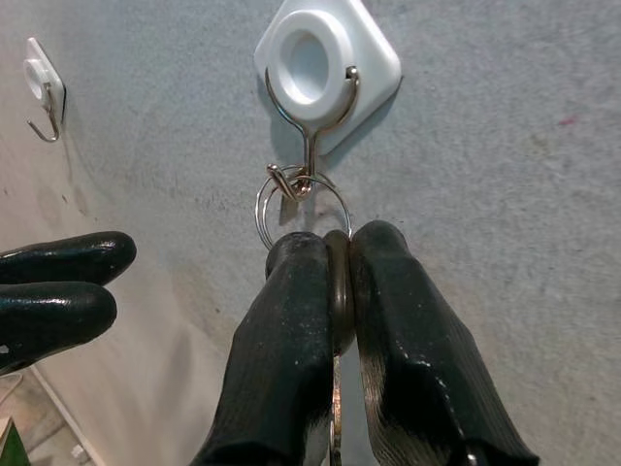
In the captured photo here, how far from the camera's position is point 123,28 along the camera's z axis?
17.5 centimetres

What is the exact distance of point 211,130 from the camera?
0.161 metres

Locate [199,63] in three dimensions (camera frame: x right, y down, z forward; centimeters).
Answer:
(-4.3, -6.5, 15.0)

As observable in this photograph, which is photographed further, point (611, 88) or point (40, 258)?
point (40, 258)

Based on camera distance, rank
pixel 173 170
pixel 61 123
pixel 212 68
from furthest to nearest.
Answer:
1. pixel 61 123
2. pixel 173 170
3. pixel 212 68

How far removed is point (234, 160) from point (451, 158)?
0.296 feet

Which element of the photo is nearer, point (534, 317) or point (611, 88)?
point (611, 88)

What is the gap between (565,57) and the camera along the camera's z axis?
0.076 metres

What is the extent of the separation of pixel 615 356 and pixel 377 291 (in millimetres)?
64

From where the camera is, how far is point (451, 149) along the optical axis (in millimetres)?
98

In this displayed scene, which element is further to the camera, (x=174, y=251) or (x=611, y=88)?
(x=174, y=251)

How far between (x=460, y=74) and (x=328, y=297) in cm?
6.2

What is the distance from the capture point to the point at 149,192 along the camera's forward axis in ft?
0.708

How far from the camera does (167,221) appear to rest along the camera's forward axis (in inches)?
8.39

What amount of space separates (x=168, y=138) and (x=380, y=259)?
0.138m

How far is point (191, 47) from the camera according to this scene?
0.150 m

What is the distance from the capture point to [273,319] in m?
0.063

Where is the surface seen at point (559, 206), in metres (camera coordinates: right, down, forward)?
(0.056, -0.005, 0.086)

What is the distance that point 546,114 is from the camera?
0.267ft

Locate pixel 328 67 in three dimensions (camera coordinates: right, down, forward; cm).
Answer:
(0.5, -4.5, 10.8)

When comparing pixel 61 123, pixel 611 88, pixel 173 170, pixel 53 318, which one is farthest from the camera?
pixel 61 123

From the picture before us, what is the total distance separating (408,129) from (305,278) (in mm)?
55

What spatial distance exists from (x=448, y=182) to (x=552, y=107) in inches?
1.12
